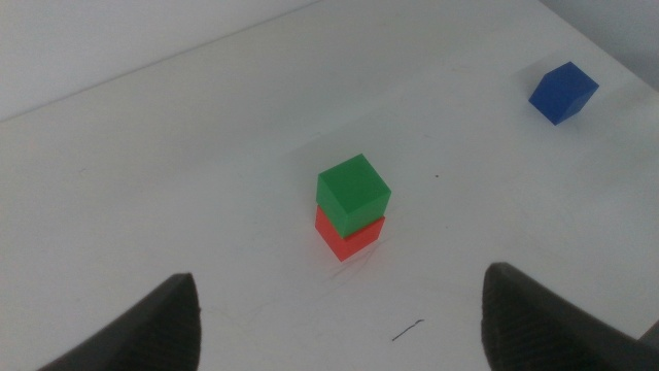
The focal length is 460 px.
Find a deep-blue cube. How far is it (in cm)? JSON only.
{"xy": [566, 88], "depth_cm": 57.9}
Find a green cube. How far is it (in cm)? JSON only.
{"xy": [353, 194], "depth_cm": 41.7}
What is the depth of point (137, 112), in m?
0.602
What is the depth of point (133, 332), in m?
0.087
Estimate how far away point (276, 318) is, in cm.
46.5
